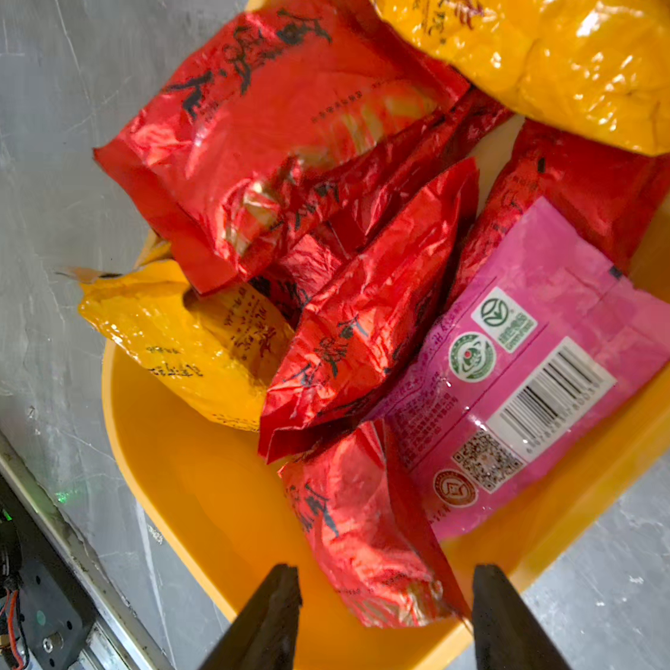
From the viewpoint of someone standing in front of the camera but facing toward the lens, on which side, right or left, does the pink sachet near x=550, y=339 sit relative to the red sachet near x=352, y=495?
A. left
B. right
A.
A person stands in front of the camera, facing it. Which of their hands, left or right, is farther from the pink sachet near x=550, y=339?
A. left
B. right
B.
If you convert top-origin pixel y to y-up coordinates using y' = height - y, which has the larger y', the red sachet near x=352, y=495 or the pink sachet near x=550, y=339?
A. the red sachet
B. the pink sachet
B.
